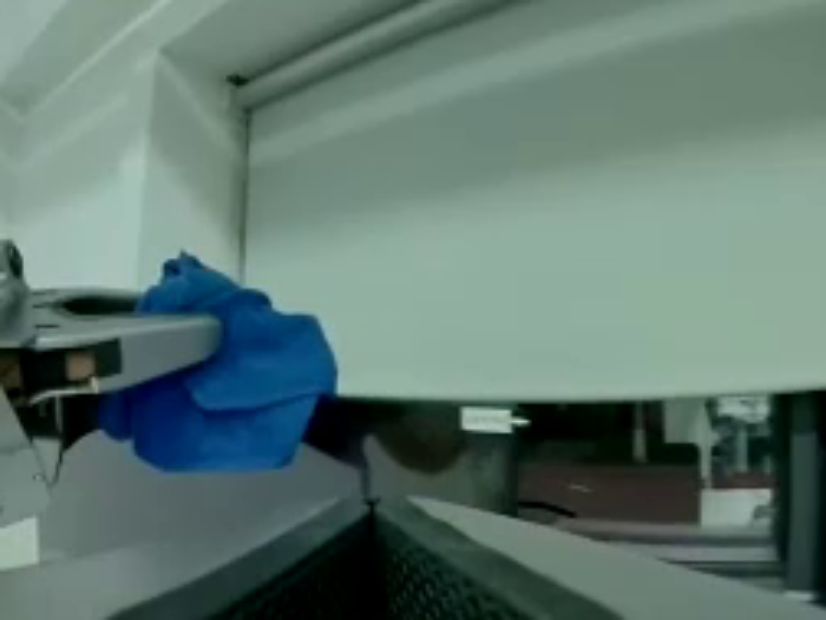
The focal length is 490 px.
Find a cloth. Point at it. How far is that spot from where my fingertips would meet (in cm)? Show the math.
Where the fingertips would meet: pixel (332, 488), depth ≈ 10.7 cm
Cloth: pixel (224, 365), depth ≈ 27.6 cm
Forward = object depth − fingertip depth = 27.6 − 10.7 = 16.9 cm
Right of the fingertips ≈ -7.3 cm
Down from the fingertips ≈ 1.0 cm
Distance = √(forward² + right² + down²) = √(16.9² + (-7.3)² + 1.0²) = 18.4 cm
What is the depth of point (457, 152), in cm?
70.6
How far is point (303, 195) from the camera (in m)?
0.88
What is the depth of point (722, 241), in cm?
48.2
